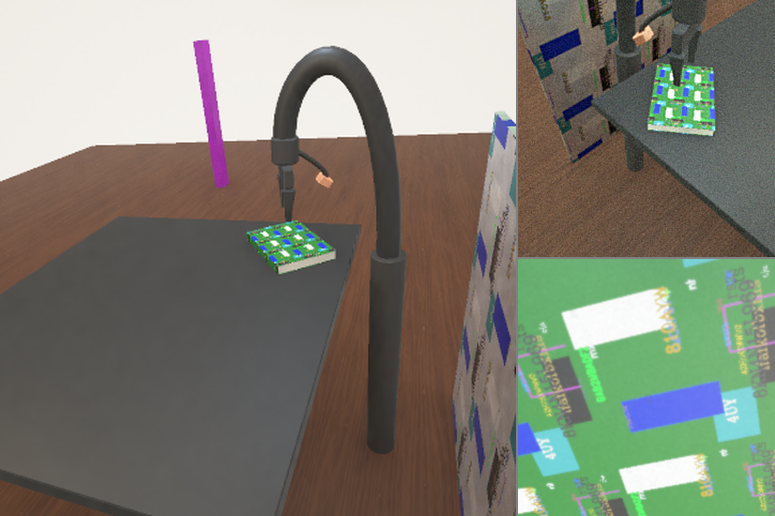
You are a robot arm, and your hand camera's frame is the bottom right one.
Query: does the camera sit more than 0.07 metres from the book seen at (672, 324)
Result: yep
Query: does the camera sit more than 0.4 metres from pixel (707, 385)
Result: nope
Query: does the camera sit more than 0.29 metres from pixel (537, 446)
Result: nope
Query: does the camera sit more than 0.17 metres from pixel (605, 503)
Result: yep
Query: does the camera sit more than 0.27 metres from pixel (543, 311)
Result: nope
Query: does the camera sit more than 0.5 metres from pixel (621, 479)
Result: nope
